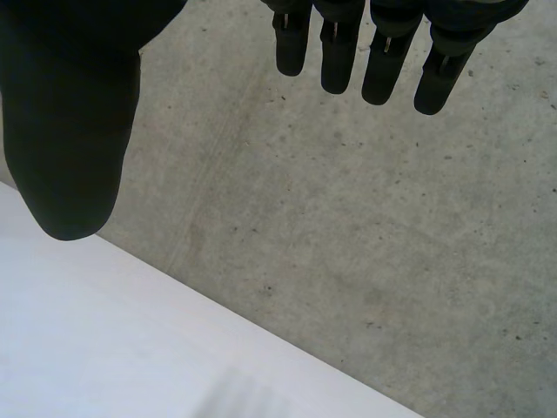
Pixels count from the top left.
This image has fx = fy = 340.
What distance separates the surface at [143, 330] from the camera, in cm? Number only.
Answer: 48.8
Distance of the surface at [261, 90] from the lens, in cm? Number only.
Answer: 67.3
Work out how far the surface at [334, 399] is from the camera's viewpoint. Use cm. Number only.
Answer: 54.7
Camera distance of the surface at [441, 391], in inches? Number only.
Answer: 24.5
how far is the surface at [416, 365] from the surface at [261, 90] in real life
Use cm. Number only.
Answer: 59.8
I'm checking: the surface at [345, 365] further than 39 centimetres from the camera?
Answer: Yes.
